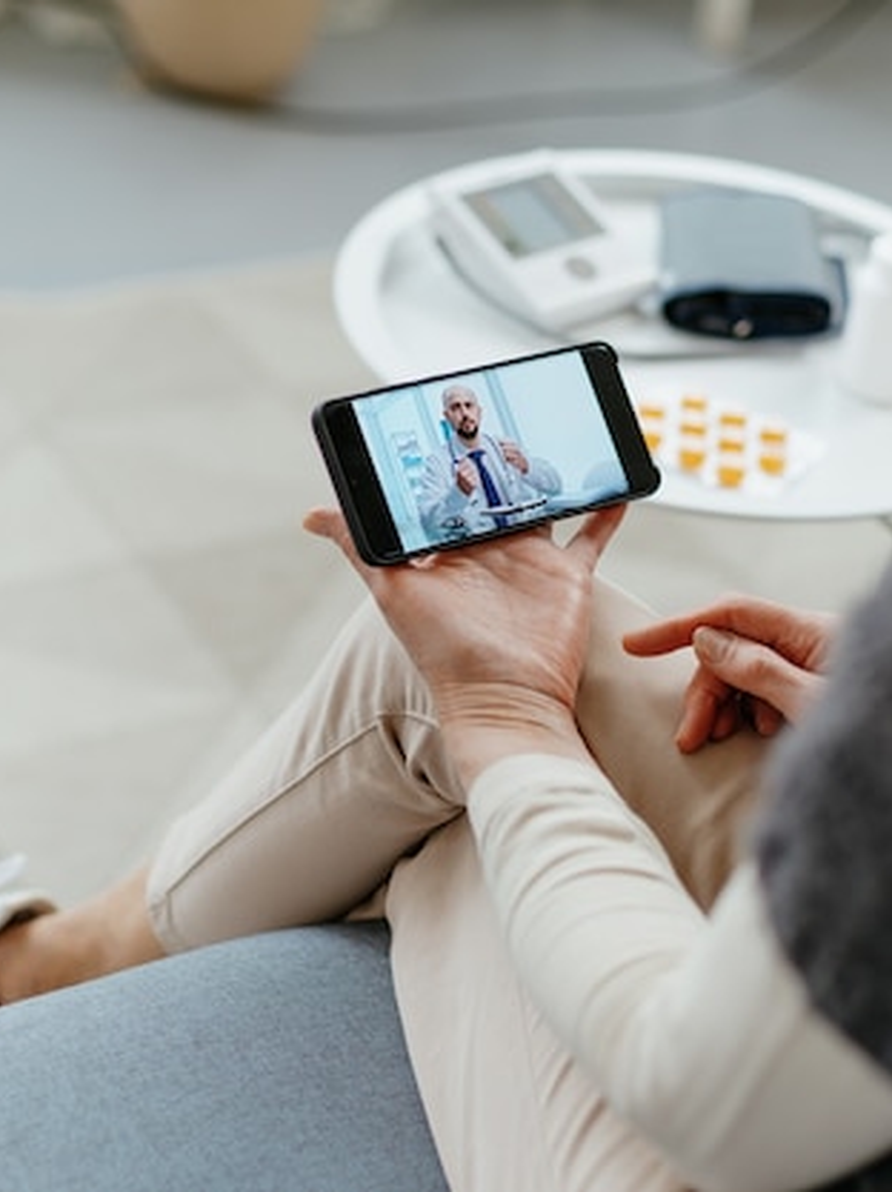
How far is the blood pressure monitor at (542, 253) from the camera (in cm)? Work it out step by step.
Edges: (468, 168), (606, 319)
Actual span: about 16.1 cm
Span in the image = sqrt((606 - 468)^2 + (319 - 168)^2) = 205 px
Focal length: about 2060 px
Distance from the camera = focal length * actual span / span in the image = 2060 * 16.1 / 205 = 161.8 cm
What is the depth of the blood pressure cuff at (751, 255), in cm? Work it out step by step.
Edges: (660, 266), (842, 267)
Actual span: about 14.1 cm
Span in the image = sqrt((842 - 660)^2 + (267 - 266)^2) = 182 px
Distance from the camera = focal length * actual span / span in the image = 2060 * 14.1 / 182 = 159.6 cm
